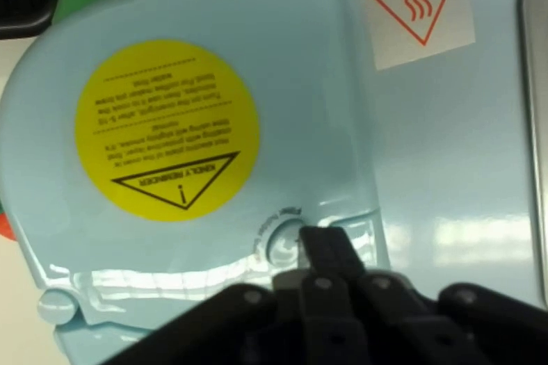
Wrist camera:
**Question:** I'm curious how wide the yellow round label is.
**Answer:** 65 millimetres wide.

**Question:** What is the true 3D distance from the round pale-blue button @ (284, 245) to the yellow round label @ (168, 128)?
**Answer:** 62 millimetres or so.

